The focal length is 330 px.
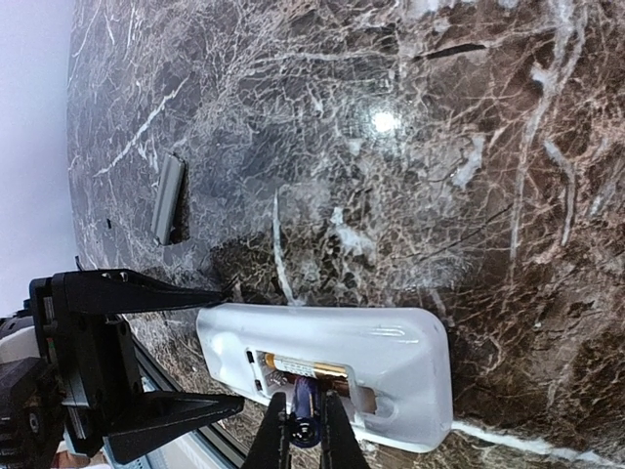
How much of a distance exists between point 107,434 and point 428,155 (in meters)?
0.186

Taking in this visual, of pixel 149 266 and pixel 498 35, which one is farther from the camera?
pixel 149 266

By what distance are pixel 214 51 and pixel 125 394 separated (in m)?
0.200

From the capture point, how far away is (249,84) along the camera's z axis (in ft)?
0.438

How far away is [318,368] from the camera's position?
106 mm

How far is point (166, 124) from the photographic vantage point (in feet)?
0.634

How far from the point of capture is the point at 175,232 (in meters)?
0.206

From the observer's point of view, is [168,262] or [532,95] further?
[168,262]

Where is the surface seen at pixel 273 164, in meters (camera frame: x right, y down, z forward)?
(-0.012, -0.028, 0.132)

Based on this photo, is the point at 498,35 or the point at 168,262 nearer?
the point at 498,35

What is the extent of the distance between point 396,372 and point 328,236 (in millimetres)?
53

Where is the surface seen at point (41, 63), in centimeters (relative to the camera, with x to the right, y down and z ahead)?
(-53.1, -34.7, 47.1)

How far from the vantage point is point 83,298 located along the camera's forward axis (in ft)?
0.431

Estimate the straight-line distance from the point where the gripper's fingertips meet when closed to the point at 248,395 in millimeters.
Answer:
57

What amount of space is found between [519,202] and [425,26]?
5.5cm

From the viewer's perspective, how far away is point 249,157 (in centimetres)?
14.1

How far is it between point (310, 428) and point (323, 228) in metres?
0.068

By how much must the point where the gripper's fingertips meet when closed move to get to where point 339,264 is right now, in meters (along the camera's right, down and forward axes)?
(0.012, -0.042, 0.024)

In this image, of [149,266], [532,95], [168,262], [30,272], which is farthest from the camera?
[30,272]

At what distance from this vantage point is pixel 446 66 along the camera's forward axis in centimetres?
7.8

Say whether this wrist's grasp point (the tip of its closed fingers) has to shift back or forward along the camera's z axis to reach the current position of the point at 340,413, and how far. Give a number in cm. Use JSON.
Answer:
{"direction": "back", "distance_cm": 1.7}

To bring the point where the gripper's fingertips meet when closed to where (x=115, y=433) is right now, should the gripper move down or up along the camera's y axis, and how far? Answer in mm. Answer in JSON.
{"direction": "down", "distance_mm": 48}

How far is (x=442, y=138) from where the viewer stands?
0.084 m

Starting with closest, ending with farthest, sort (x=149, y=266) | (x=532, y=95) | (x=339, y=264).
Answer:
(x=532, y=95) → (x=339, y=264) → (x=149, y=266)

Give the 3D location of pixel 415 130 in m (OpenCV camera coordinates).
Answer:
(0.032, -0.030, 0.089)

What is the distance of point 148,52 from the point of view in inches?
7.94

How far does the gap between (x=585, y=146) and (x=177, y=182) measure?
190mm
